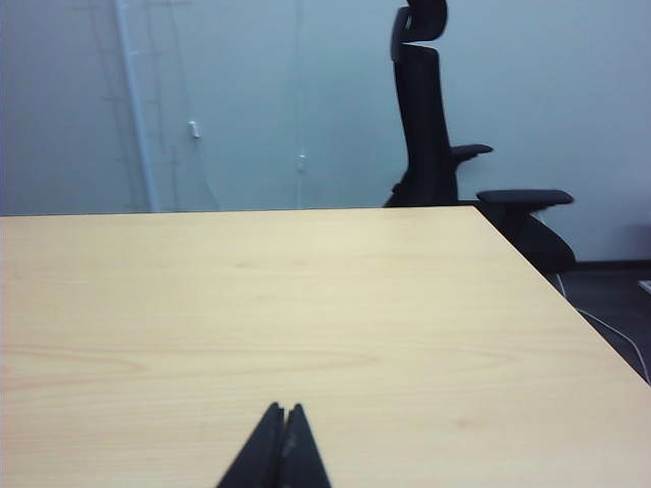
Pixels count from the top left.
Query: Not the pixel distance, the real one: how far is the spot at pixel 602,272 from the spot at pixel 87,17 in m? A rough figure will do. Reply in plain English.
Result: Around 2.5 meters, point to point.
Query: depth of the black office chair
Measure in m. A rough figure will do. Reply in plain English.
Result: 1.3 meters or so.
